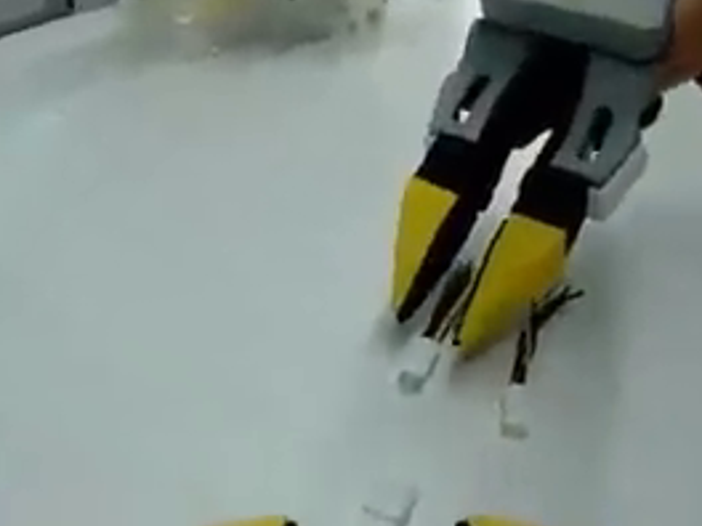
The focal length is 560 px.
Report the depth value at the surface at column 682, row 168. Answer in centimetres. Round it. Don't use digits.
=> thirty-seven centimetres
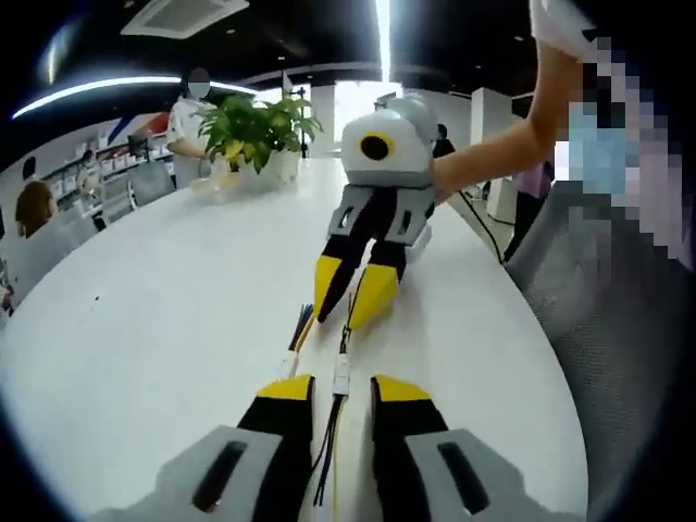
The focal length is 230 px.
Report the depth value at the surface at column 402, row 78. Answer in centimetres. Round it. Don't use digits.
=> three hundred eighty-four centimetres
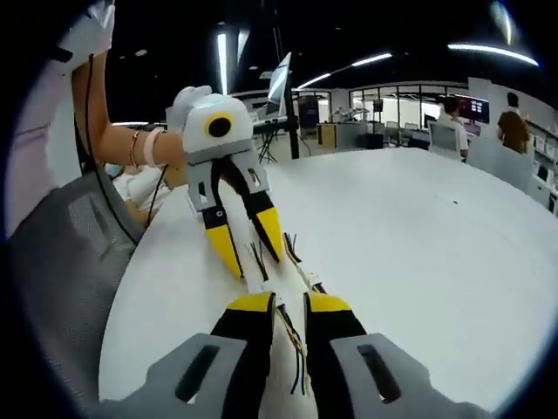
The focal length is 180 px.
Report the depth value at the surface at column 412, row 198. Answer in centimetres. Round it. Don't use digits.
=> twenty-nine centimetres
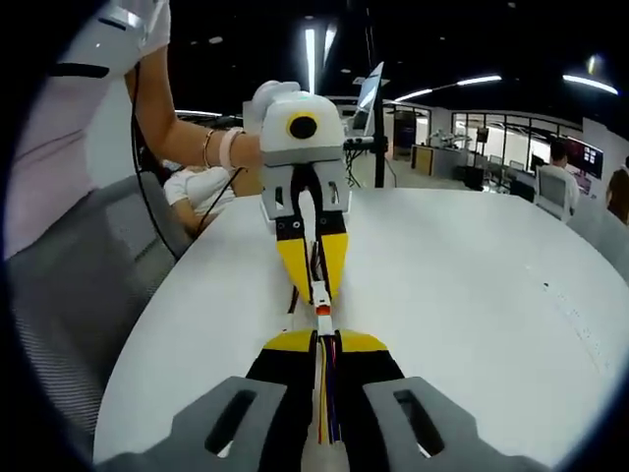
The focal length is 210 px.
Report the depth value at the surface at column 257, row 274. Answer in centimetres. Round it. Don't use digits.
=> twenty-six centimetres
